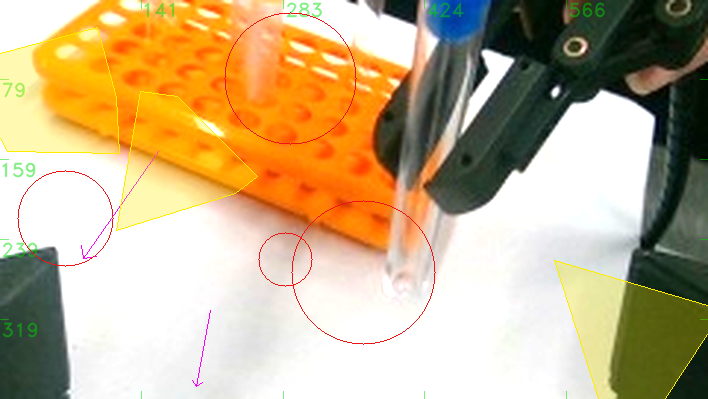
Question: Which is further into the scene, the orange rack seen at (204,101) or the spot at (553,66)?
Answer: orange rack seen at (204,101)

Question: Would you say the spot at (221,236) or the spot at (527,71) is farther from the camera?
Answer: spot at (221,236)

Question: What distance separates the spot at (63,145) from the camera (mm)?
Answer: 369

